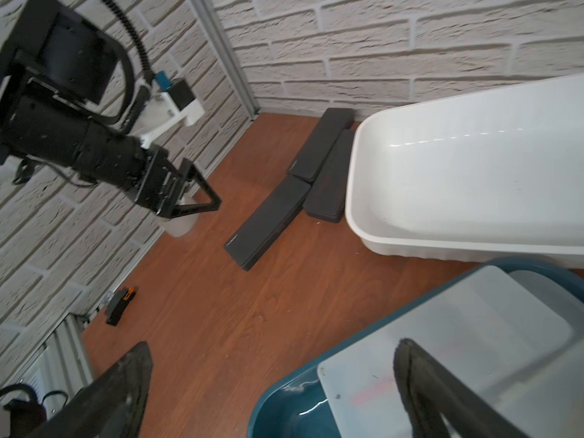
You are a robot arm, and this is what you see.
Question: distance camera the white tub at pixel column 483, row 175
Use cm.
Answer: 36.2 centimetres.

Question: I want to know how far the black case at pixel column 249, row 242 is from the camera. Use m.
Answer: 0.456 metres.

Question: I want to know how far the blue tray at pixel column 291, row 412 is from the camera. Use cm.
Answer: 30.0 centimetres.

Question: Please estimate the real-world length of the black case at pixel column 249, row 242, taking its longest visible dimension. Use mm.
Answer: 192 millimetres.

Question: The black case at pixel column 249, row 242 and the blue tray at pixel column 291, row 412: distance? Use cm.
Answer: 24.6 centimetres.

